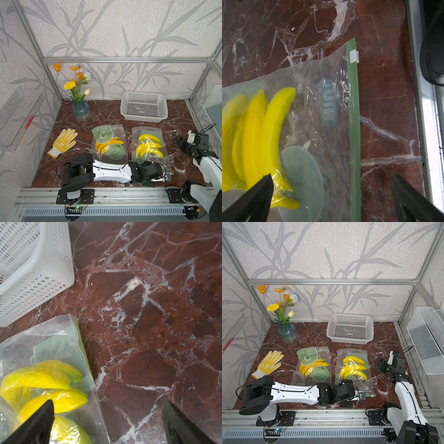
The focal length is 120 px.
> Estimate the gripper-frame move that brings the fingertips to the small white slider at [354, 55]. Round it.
The fingertips need to go 1 in to the right, 3 in up and 4 in forward.
